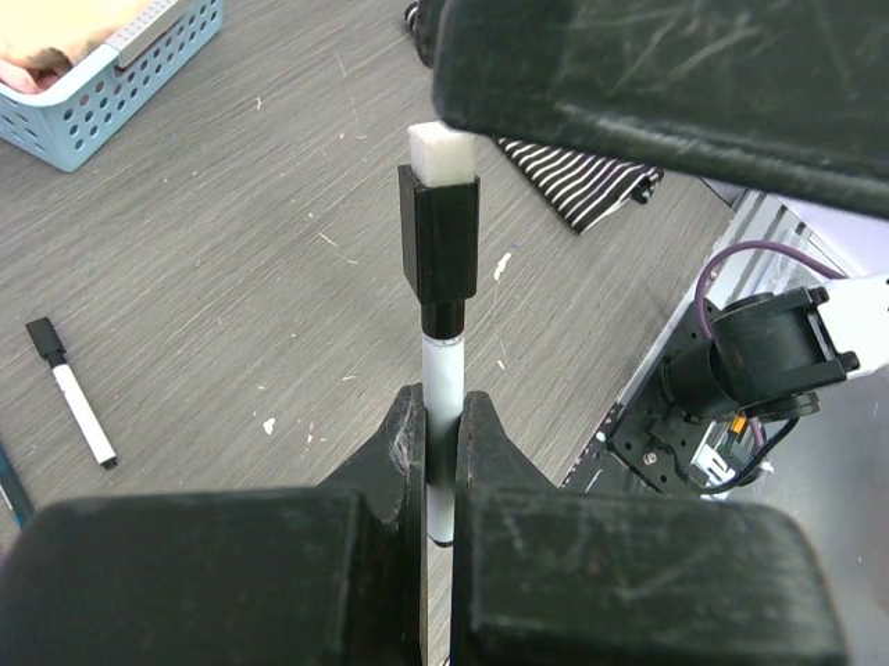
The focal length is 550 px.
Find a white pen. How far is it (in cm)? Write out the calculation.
Position in the image: (45, 336)
Edge pixels: (36, 320), (113, 466)
Size in the image = sqrt((113 - 36)^2 + (466 - 320)^2) = 165 px
Physical size: about 10.4 cm
Distance = focal length * physical size / size in the image = 550 * 10.4 / 165 = 34.7 cm
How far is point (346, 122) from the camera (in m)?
0.476
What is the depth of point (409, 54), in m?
0.528
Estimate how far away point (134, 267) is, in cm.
37.5
